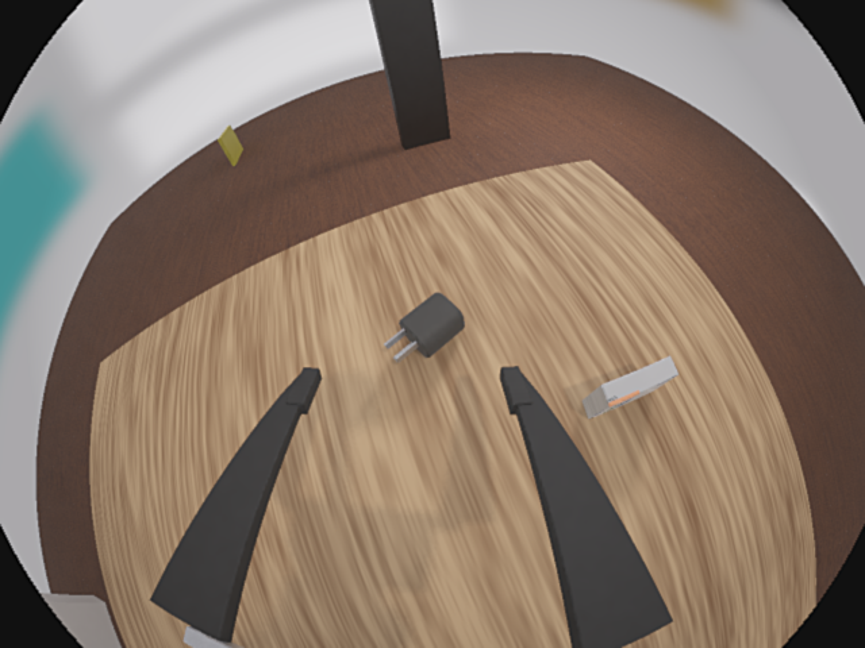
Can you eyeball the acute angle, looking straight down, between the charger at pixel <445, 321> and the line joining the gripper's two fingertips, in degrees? 40°
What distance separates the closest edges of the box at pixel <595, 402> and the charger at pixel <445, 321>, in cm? 9.4 cm
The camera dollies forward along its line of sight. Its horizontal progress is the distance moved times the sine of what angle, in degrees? 30°
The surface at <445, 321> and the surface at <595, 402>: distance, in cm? 10.7 cm
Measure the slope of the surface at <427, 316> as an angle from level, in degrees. 0°
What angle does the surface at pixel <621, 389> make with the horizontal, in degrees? 0°
